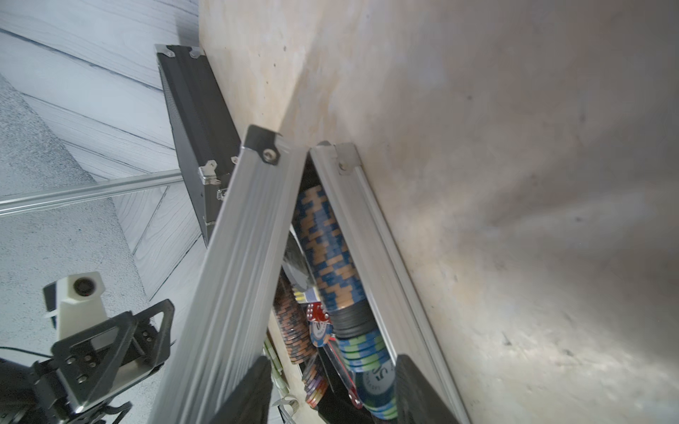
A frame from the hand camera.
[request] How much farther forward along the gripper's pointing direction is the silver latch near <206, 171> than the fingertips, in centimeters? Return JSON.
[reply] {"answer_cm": 22.2}
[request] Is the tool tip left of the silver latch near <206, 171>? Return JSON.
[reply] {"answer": false}
